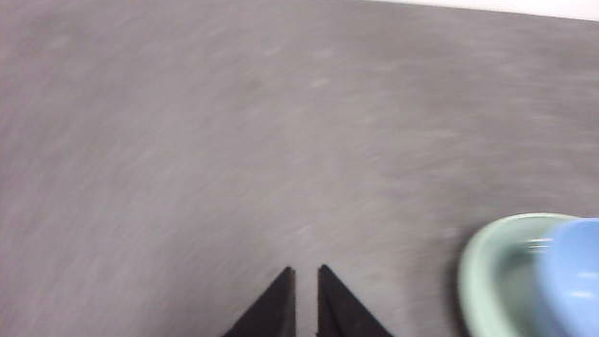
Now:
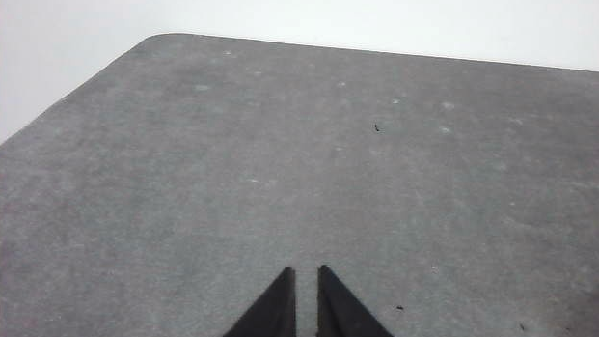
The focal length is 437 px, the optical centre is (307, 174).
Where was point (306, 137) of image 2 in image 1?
[180, 102]
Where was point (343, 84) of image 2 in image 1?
[218, 33]
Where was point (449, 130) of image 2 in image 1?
[324, 83]
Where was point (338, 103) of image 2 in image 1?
[213, 58]
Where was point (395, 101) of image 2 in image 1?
[272, 52]
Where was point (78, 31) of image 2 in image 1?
out of view
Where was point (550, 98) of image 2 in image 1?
[416, 40]
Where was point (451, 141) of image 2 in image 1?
[325, 96]
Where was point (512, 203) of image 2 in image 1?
[375, 158]
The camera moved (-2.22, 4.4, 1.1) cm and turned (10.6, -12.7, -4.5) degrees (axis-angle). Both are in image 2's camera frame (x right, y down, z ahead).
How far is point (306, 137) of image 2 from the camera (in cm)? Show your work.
In image 1: (180, 102)
Lens distortion: small
Without the rotation = (180, 102) rotated by (-10.6, 12.7, 4.5) degrees = (284, 179)
Shift in y = 179 - 137 = 42 px
Pixels from centre = 179 - 174 = 5 px
Depth = (focal length * move down - pixels from centre * move ahead) / shift = (437 * 4.4 - 5 * 1.1) / 42 = (1922.8 - 5.5) / 42 = 1917.3 / 42 = 45.6 cm
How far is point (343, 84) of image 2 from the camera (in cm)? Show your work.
In image 1: (218, 33)
Lens distortion: small
Without the rotation = (218, 33) rotated by (-10.6, 12.7, 4.5) degrees = (325, 118)
Shift in y = 118 - 84 = 34 px
Pixels from centre = 118 - 174 = -56 px
Depth = (focal length * move down - pixels from centre * move ahead) / shift = (437 * 4.4 - (-56) * 1.1) / 34 = (1922.8 - (-61.6)) / 34 = 1984.4 / 34 = 58.4 cm
